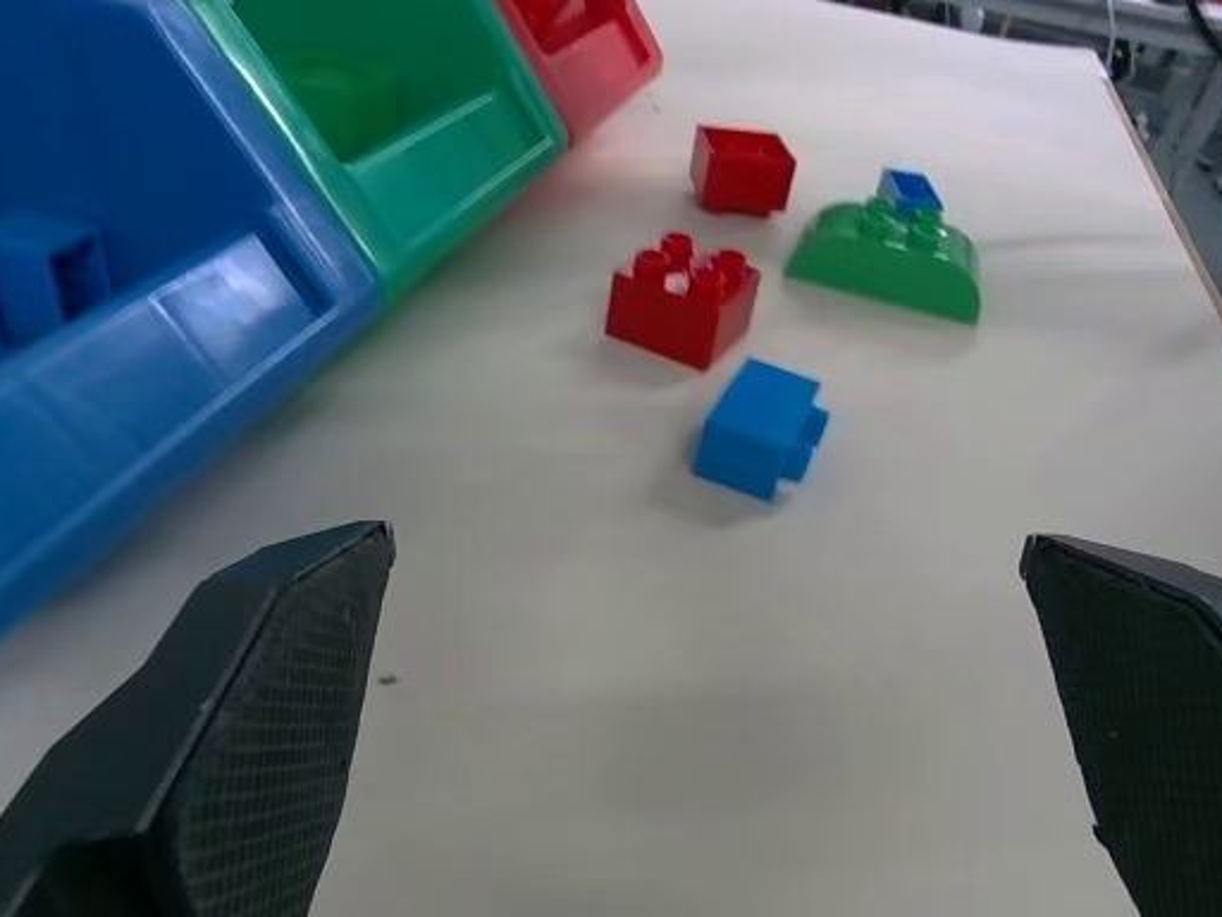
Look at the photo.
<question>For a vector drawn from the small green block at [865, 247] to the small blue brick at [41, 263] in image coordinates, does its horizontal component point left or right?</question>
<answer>Left</answer>
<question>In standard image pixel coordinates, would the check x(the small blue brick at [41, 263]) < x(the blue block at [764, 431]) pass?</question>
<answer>Yes</answer>
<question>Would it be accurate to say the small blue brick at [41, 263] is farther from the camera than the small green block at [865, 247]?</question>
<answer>No</answer>
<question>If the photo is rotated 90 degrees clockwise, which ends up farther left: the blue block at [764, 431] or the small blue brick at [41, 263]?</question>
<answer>The blue block</answer>
